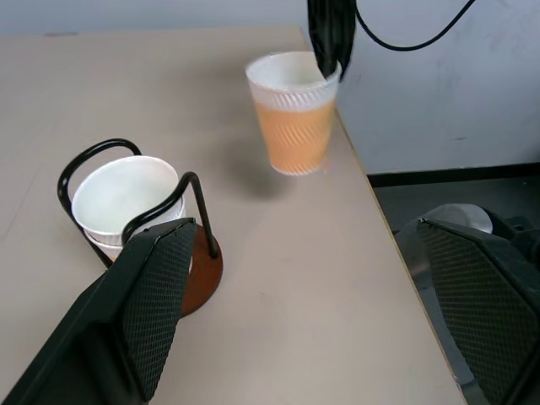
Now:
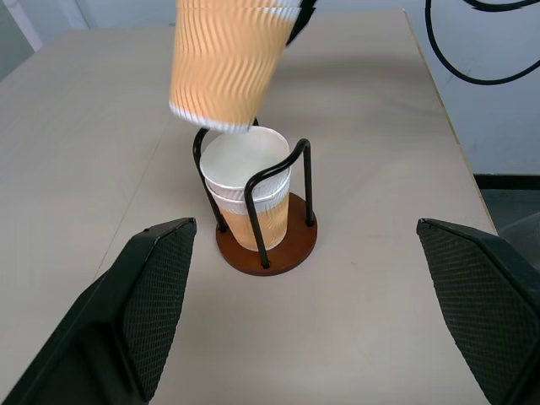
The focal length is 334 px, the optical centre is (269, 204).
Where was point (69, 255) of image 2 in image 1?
out of view
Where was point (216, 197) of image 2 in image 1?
[99, 245]
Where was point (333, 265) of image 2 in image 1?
[242, 297]
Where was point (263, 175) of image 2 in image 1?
[143, 218]
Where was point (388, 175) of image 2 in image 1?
[291, 192]
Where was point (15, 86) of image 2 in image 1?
out of view
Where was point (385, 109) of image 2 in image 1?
hidden
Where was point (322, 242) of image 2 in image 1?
[229, 275]
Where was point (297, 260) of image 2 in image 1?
[203, 298]
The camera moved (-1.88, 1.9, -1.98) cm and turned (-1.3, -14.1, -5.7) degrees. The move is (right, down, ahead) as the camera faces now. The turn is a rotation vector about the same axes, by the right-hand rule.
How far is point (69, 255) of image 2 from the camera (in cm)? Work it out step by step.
Match in image 1: out of view, so can't triangulate
Depth ≈ 35.4 cm
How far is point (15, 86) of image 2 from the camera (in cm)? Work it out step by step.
Match in image 1: out of view, so can't triangulate
Depth ≈ 62.0 cm
